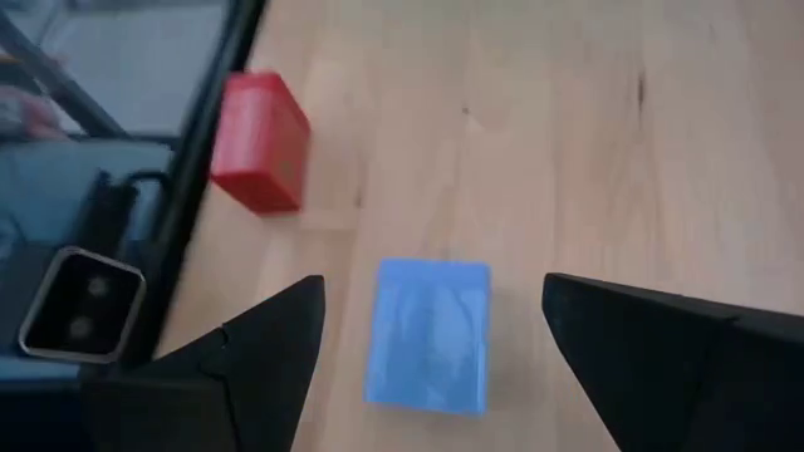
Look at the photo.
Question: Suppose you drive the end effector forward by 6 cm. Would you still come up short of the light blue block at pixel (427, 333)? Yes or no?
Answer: No.

